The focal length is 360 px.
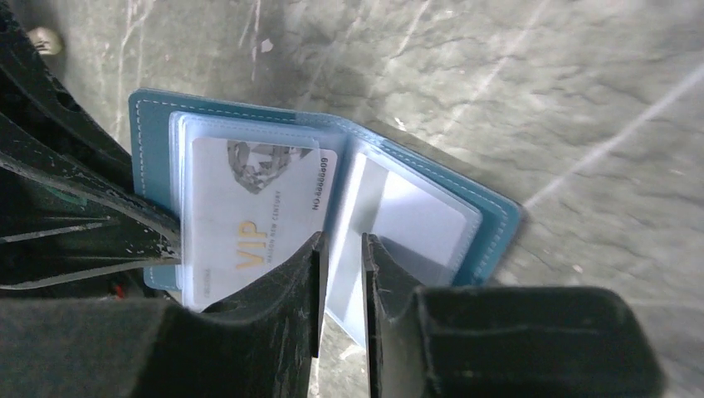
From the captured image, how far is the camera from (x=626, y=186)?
4.08 inches

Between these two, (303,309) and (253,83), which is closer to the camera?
(303,309)

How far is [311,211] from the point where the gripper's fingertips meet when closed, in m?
0.020

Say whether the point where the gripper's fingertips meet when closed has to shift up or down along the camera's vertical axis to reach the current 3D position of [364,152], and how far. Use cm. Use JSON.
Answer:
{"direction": "up", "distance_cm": 3.7}

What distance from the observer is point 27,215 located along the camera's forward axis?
0.137 meters

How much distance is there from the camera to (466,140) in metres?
0.130

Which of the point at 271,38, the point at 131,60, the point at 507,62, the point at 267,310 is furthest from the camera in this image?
the point at 131,60

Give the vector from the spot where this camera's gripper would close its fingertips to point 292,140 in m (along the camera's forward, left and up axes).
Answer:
(-0.012, 0.019, 0.040)

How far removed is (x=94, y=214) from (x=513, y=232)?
0.160 meters

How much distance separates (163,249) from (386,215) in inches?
3.77

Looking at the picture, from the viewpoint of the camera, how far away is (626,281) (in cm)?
11.0

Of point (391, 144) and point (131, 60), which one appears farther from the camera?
point (131, 60)

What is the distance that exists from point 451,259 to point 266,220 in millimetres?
76

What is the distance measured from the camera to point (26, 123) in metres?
0.133

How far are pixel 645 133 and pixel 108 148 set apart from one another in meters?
0.188

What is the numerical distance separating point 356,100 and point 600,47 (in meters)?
0.088

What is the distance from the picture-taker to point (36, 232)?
5.33 inches

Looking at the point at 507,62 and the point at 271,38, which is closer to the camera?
the point at 507,62

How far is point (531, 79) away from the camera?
112mm

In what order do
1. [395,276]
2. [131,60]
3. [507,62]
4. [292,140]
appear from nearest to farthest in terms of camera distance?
1. [395,276]
2. [507,62]
3. [292,140]
4. [131,60]

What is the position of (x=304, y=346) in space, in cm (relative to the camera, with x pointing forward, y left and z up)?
(9.3, 1.4, -3.9)

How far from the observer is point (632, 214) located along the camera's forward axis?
0.105 m

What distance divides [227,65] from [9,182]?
114mm

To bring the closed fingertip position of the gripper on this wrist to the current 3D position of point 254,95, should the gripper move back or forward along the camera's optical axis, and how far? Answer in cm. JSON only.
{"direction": "forward", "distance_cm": 4.6}

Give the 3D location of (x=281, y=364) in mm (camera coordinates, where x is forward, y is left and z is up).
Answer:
(66, 14, -31)

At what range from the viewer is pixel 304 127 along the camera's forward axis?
143 mm

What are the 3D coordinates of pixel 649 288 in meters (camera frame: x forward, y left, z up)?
(0.106, -0.087, -0.027)
